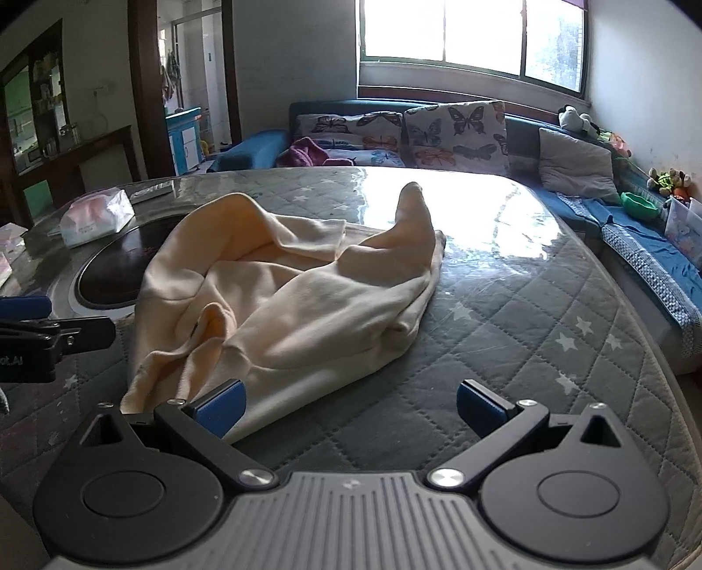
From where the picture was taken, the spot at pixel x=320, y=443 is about 18.8 cm away.
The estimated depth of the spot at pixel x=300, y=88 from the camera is 172.9 cm.
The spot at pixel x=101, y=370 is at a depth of 22.2 cm.
